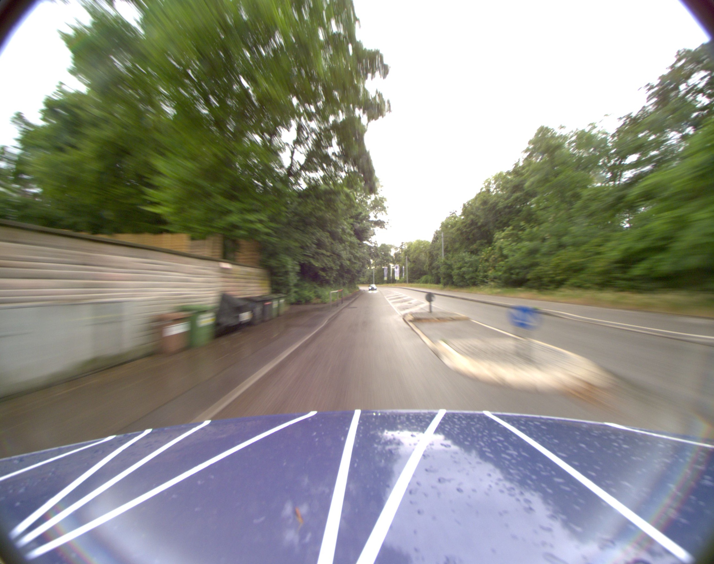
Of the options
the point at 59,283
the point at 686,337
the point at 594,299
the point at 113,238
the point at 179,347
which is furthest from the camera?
the point at 113,238

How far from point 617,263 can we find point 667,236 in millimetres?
1747

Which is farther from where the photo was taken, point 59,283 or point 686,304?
point 686,304

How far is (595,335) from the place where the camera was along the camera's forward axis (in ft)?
24.3

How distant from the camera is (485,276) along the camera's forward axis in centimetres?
2645

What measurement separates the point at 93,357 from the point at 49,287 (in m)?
1.34

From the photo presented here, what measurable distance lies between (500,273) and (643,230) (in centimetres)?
1374

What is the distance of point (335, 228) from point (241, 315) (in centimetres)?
1816

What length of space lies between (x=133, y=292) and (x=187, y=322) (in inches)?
49.8

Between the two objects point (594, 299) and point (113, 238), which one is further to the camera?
point (113, 238)

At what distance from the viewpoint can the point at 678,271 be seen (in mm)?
9102

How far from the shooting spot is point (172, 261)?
621 cm

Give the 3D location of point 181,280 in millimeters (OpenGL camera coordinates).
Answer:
(-4592, 105, -6506)

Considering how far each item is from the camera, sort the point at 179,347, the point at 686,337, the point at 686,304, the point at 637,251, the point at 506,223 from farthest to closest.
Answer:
the point at 506,223 > the point at 637,251 > the point at 686,304 > the point at 686,337 > the point at 179,347

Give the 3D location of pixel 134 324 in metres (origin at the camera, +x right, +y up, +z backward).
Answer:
(-4.61, -0.81, -5.17)

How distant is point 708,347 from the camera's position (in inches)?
223

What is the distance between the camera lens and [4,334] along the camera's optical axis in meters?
3.32

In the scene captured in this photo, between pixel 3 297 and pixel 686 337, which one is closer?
pixel 3 297

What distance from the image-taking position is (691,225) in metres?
8.13

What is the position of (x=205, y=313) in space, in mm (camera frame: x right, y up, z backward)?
(-3838, -726, -6293)

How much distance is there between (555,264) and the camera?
15547mm

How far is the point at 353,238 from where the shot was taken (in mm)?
29502

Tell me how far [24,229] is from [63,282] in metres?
24.8
